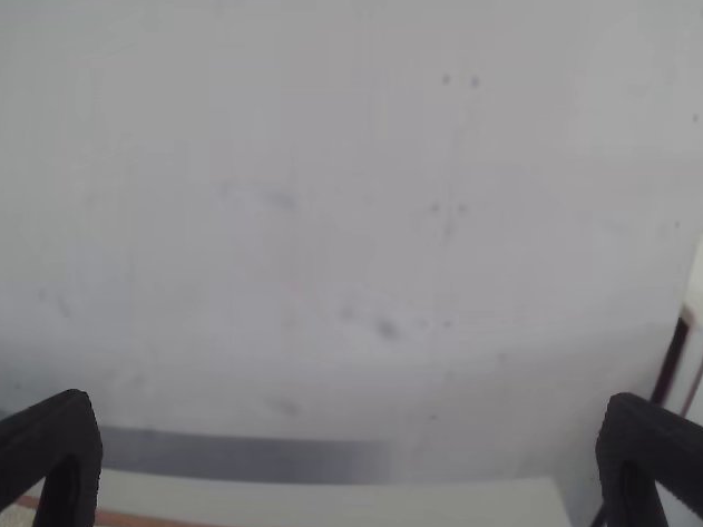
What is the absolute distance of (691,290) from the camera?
52.4 centimetres

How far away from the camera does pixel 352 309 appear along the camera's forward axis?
1.617 ft

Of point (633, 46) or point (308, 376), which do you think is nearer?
point (633, 46)

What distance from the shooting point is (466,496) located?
533mm

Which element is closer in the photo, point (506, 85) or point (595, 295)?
point (506, 85)

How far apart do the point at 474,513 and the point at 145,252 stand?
365 millimetres

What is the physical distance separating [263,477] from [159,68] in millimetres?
400

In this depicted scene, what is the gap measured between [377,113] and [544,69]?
13.0cm

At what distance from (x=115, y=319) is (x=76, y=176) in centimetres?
12.8

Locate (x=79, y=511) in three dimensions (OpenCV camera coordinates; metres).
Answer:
(-0.046, 0.042, 0.086)

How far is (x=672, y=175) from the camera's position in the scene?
46.4 centimetres

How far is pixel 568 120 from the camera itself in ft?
1.425

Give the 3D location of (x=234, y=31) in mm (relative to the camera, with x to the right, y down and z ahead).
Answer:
(-79, -157, 381)

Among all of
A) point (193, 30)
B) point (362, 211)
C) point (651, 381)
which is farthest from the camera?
point (651, 381)

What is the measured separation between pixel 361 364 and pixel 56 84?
344 millimetres

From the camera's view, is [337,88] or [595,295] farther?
[595,295]

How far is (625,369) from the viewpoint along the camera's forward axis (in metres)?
0.559

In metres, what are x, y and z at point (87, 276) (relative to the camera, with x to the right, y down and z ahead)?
(-0.216, 0.010, 0.460)

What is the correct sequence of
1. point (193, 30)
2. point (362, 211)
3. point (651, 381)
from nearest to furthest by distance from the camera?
point (193, 30) → point (362, 211) → point (651, 381)

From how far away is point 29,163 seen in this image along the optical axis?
1.346 feet

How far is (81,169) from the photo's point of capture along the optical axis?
418 millimetres

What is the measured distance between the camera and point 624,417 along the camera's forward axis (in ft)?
0.291

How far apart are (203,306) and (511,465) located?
363 millimetres
